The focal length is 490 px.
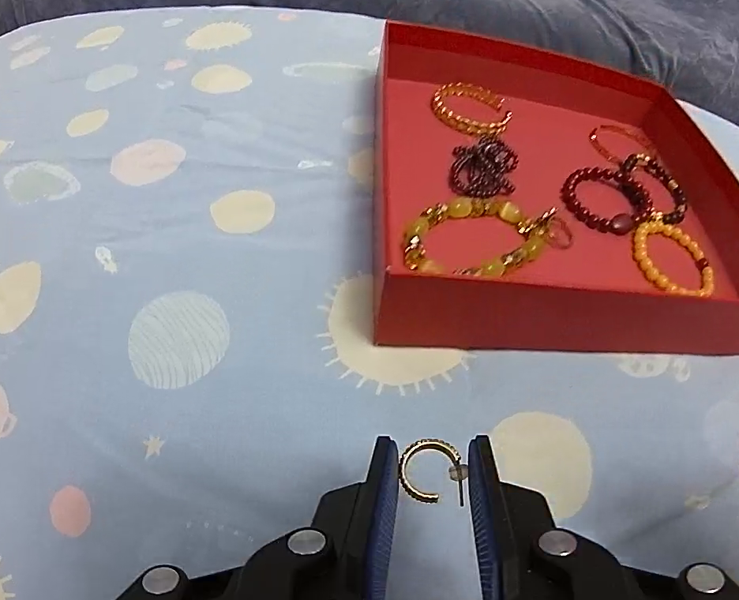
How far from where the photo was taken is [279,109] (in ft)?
1.011

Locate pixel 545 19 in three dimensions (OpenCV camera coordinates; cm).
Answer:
(30.5, -52.4, 74.6)

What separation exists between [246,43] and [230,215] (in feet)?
0.732

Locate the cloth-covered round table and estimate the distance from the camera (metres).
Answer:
[115,285], 0.210 metres

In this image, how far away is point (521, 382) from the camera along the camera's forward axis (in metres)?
0.201

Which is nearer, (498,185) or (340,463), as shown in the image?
(340,463)

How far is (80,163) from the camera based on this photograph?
262 mm

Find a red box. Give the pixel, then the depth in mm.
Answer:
[589, 322], 190 mm

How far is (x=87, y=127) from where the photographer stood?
0.285m

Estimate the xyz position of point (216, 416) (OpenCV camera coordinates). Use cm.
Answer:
(-6.0, 4.4, 17.9)

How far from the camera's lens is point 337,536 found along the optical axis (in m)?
0.084

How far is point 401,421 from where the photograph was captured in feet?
0.608

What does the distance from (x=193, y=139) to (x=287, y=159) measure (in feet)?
0.217

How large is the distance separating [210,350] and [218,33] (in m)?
0.333

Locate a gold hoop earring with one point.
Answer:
(427, 472)

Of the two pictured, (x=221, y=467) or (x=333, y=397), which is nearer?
(x=221, y=467)

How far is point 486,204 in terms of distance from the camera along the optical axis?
10.12 inches

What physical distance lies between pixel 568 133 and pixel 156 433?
0.334 m

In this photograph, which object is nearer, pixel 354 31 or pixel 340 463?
pixel 340 463

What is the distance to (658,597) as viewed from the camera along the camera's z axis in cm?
6.0
